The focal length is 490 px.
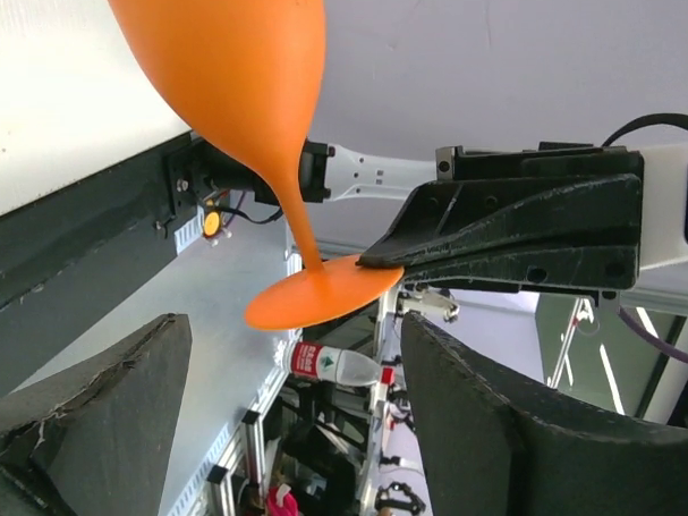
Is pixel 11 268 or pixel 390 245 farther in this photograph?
pixel 11 268

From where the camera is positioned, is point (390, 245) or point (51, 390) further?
point (390, 245)

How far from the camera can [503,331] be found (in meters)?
3.205

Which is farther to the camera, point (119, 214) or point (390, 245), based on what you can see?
point (119, 214)

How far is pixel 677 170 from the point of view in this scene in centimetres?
23.9

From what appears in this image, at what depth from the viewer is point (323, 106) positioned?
84.5 centimetres

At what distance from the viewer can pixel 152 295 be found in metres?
0.515

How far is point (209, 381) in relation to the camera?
687mm

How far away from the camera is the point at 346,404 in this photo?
9.099 feet

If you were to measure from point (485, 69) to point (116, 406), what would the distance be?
787mm

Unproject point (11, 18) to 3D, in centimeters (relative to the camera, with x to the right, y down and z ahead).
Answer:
(-22.0, -15.9, 30.4)

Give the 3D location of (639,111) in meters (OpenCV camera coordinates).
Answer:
(0.429, -0.213, 0.753)

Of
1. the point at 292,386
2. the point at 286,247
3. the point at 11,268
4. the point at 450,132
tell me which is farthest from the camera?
the point at 292,386

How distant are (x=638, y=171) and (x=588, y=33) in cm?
59.5

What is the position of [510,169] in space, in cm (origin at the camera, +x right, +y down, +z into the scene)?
(8.7, -4.6, 26.7)

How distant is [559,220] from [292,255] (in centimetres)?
76.1

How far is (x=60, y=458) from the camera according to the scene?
0.066m

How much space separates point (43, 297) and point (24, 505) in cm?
36.7

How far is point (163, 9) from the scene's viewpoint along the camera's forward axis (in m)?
0.163

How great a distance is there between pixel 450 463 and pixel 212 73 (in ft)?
0.485

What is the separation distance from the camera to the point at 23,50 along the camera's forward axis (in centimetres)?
31.7

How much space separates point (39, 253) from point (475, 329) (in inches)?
120.22

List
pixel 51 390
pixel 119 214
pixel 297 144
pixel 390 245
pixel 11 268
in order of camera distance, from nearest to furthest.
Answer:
pixel 51 390
pixel 297 144
pixel 390 245
pixel 11 268
pixel 119 214
